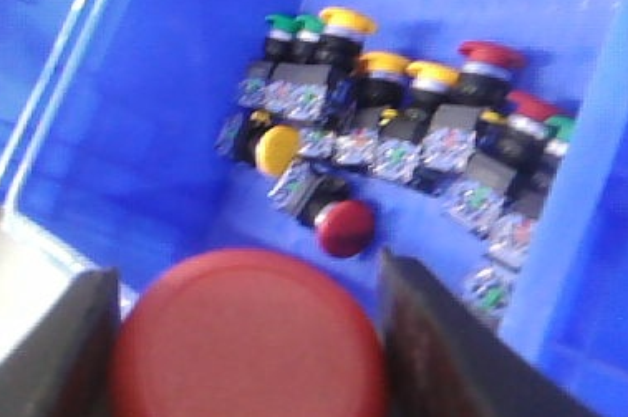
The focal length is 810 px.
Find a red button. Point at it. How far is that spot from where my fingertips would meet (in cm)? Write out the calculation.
Where the fingertips would meet: at (254, 325), depth ≈ 11.7 cm
Red button: at (254, 378), depth ≈ 9.5 cm
Ahead = object depth - fingertip depth = 9.5 - 11.7 = -2.2 cm
Right of the fingertips ≈ -0.1 cm
Down from the fingertips ≈ 0.0 cm
Total distance = sqrt(ahead^2 + right^2 + down^2) = sqrt((-2.2)^2 + (-0.1)^2 + 0.0^2) = 2.2 cm
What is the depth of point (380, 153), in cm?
49.6
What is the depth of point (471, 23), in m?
0.519
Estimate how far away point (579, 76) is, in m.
0.440
